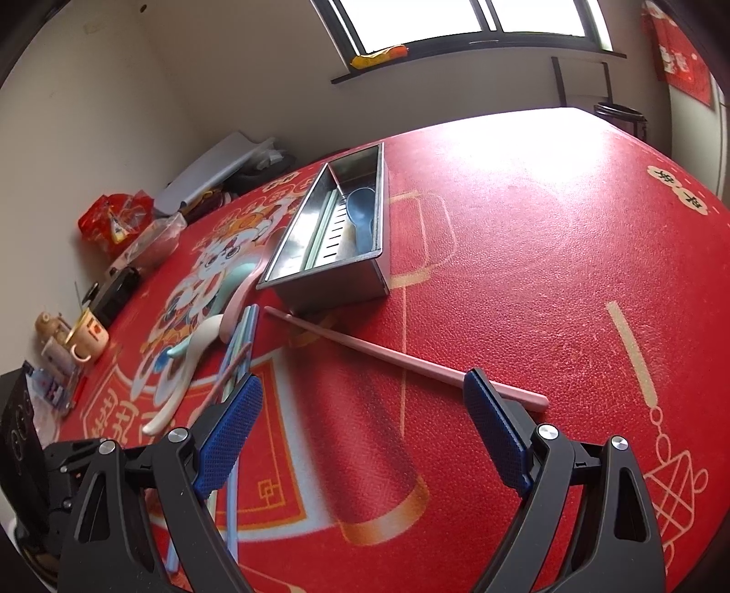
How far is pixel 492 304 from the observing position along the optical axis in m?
0.161

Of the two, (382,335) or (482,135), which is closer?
(382,335)

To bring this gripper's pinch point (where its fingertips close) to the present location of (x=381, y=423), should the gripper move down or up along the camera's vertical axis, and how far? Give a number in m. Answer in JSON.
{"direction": "down", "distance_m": 0.026}

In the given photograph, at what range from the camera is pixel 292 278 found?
18.9 centimetres

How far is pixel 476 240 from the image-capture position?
0.206m

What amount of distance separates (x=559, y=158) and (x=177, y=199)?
120.4cm

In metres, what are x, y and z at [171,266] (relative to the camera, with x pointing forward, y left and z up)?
(0.518, 0.413, 0.082)

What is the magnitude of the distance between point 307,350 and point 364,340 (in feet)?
0.142

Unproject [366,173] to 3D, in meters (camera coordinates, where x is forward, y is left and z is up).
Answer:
(0.396, -0.010, 0.197)

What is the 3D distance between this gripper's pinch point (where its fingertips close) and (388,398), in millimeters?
27

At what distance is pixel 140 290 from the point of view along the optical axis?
1.737 feet

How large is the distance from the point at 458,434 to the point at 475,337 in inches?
2.26

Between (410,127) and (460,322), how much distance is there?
4.047ft

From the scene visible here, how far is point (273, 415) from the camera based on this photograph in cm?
16.6

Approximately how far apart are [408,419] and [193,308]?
0.308 m

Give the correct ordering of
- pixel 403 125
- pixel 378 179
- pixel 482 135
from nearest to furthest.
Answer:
pixel 378 179 → pixel 482 135 → pixel 403 125

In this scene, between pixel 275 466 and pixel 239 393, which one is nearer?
pixel 239 393

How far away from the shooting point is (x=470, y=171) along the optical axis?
292 millimetres

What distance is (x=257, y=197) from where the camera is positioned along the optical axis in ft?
1.883

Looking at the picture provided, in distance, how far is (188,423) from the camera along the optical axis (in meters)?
0.186

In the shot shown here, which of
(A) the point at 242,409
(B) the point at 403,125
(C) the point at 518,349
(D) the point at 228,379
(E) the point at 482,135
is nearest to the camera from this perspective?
(A) the point at 242,409

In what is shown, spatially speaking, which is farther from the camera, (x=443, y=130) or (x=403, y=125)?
(x=403, y=125)

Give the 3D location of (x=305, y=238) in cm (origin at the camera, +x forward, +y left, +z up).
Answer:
(27.4, 5.4, 6.4)

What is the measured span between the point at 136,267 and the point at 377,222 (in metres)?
0.693

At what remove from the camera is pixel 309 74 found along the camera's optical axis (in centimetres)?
93.4

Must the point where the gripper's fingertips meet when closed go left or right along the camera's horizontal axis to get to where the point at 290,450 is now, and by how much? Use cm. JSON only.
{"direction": "left", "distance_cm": 4.1}

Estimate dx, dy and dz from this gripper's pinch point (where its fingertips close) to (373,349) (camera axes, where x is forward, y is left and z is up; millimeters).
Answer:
(37, -7, 9)
